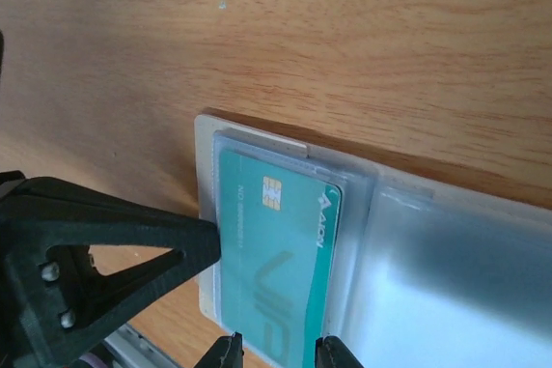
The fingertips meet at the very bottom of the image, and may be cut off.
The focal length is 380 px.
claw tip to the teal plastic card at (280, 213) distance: 56 mm.
